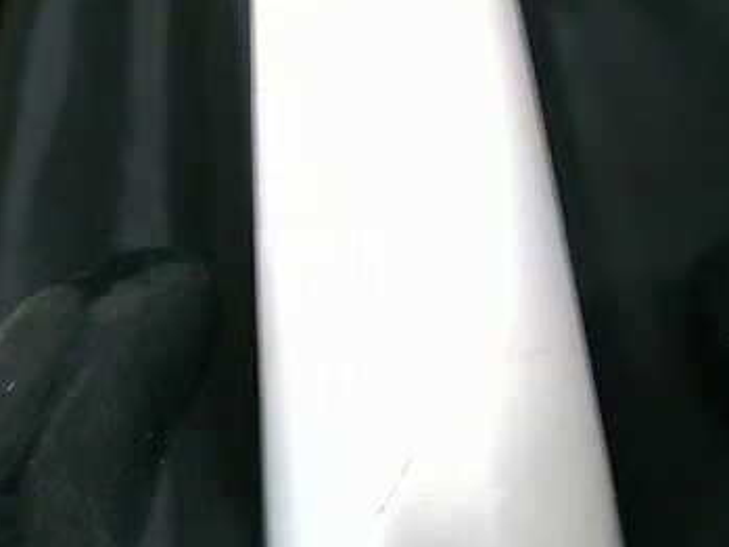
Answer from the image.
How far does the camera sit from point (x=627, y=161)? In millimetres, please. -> 109mm
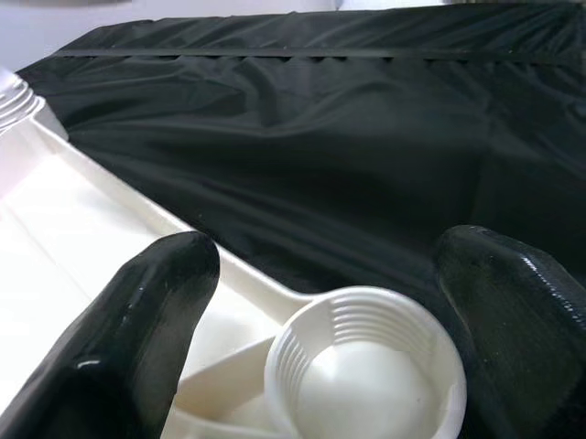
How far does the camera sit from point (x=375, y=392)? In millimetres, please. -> 115mm
